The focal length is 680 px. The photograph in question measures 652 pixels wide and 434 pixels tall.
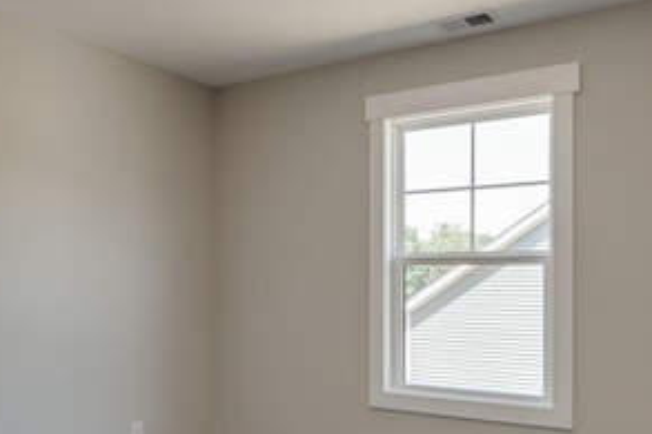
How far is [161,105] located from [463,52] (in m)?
1.67

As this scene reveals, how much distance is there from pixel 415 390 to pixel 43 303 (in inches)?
74.7

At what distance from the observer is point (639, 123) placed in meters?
2.96

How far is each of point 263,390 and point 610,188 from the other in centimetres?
219

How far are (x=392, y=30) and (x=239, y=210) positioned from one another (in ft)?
4.64

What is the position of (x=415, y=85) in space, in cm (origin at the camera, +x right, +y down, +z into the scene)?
(45, -65, 358)

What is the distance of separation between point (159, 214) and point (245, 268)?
1.98ft

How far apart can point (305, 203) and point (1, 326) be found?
5.59 feet

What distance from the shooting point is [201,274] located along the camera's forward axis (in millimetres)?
4082

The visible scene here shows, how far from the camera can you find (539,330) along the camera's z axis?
314 centimetres

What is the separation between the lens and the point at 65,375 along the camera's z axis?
10.5ft

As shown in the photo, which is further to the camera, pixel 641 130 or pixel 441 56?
pixel 441 56

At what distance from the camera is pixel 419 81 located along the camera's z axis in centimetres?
357

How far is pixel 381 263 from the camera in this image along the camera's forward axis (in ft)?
11.7

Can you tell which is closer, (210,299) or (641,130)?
(641,130)

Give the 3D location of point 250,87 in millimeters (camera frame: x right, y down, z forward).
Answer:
(-452, -741, 4148)

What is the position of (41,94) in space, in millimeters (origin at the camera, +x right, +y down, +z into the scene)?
(-1328, -551, 3243)

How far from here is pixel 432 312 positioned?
3.49m

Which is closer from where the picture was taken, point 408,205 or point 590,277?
point 590,277

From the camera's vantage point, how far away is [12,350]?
118 inches

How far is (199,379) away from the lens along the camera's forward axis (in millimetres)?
3979
